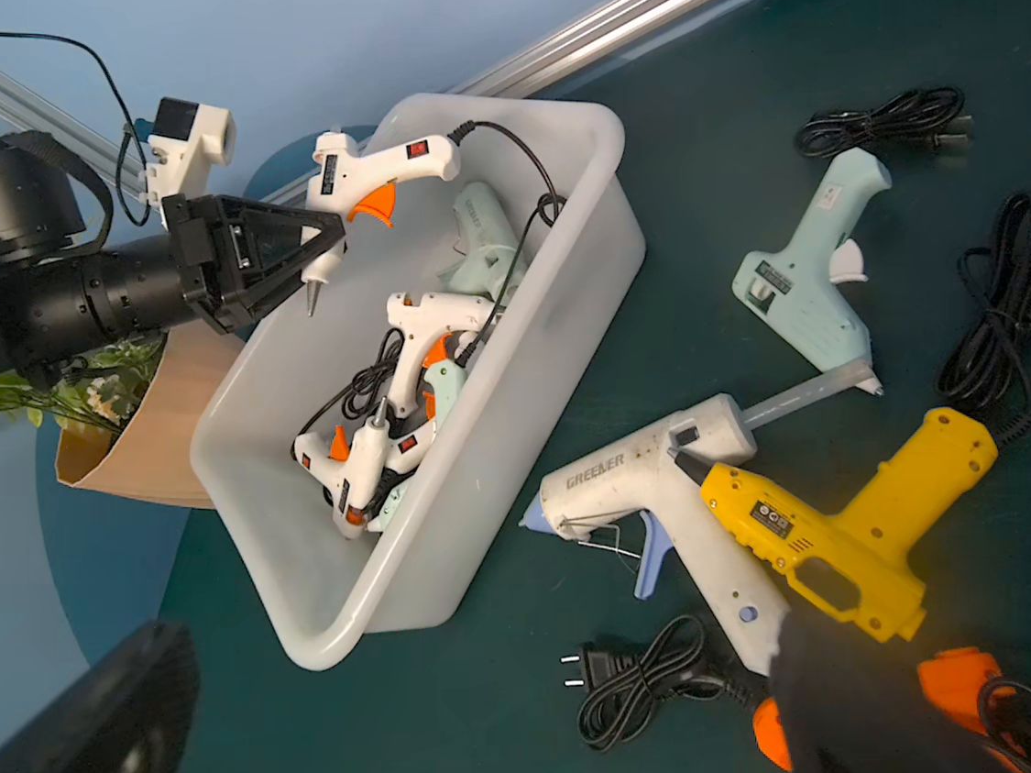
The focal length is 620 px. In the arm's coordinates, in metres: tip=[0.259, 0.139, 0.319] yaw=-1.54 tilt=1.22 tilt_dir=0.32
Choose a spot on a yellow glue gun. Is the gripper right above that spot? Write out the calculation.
Yellow glue gun: pixel (839, 557)
Spot straight below the gripper: (886, 772)
Error right in the image ≈ 0.015 m (measured parallel to the ground, though from here the point appears left of the landing spot)
Error up in the image ≈ 0.082 m
Image right, in the arm's axes = (cos(yaw), sin(yaw)) = (cos(-1.54), sin(-1.54)) = (0.031, -1.000)
Image up, in the arm's axes = (-sin(yaw), cos(yaw)) = (1.000, 0.031)
Move = error right × image right + error up × image up = 0.015 × (0.031, -1.000) + 0.082 × (1.000, 0.031) = (0.082, -0.012) m
Target = tip + move = (0.259, 0.139) + (0.082, -0.012) = (0.341, 0.127) m
Distance to move = √(0.082² + (-0.012)²) = 0.083 m
Lined up (within 0.02 m)? 0.083 ≥ 0.02, so no
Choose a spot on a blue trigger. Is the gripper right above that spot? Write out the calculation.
Blue trigger: pixel (655, 546)
Spot straight below the gripper: (886, 772)
Error right in the image ≈ -0.085 m
Error up in the image ≈ 0.110 m
Image right, in the arm's axes = (cos(yaw), sin(yaw)) = (cos(-1.54), sin(-1.54)) = (0.031, -1.000)
Image up, in the arm's axes = (-sin(yaw), cos(yaw)) = (1.000, 0.031)
Move = error right × image right + error up × image up = -0.085 × (0.031, -1.000) + 0.110 × (1.000, 0.031) = (0.107, 0.088) m
Target = tip + move = (0.259, 0.139) + (0.107, 0.088) = (0.366, 0.227) m
Distance to move = √(0.107² + 0.088²) = 0.139 m
Lined up (within 0.02 m)? 0.139 ≥ 0.02, so no
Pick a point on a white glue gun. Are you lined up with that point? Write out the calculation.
White glue gun: pixel (356, 179)
Spot straight below the gripper: (886, 772)
Error right in the image ≈ -0.176 m
Error up in the image ≈ 0.310 m
Image right, in the arm's axes = (cos(yaw), sin(yaw)) = (cos(-1.54), sin(-1.54)) = (0.031, -1.000)
Image up, in the arm's axes = (-sin(yaw), cos(yaw)) = (1.000, 0.031)
Move = error right × image right + error up × image up = -0.176 × (0.031, -1.000) + 0.310 × (1.000, 0.031) = (0.305, 0.186) m
Target = tip + move = (0.259, 0.139) + (0.305, 0.186) = (0.564, 0.325) m
Distance to move = √(0.305² + 0.186²) = 0.357 m
Lined up (within 0.02 m)? 0.357 ≥ 0.02, so no
